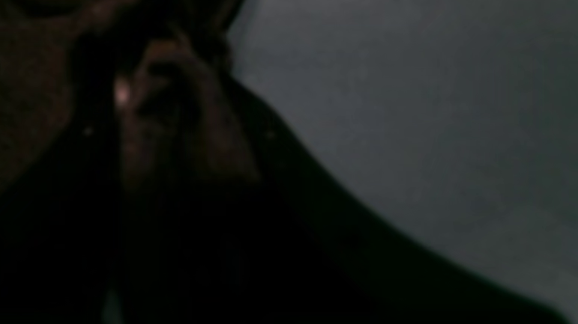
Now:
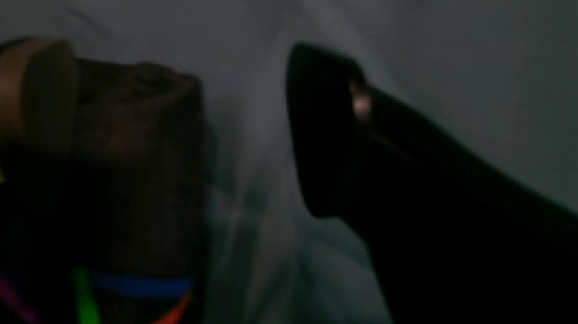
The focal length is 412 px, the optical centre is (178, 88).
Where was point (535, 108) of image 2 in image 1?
out of view
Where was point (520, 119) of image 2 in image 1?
out of view
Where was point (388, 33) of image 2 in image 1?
out of view
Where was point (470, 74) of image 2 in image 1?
out of view
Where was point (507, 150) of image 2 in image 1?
out of view
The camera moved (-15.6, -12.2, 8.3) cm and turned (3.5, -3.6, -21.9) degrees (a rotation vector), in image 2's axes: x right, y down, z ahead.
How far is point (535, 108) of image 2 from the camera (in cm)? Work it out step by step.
Match in image 1: out of view, so can't triangulate
Estimated depth ≈ 11.0 cm
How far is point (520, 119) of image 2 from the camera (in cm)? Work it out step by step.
Match in image 1: out of view, so can't triangulate
Estimated depth ≈ 11.1 cm
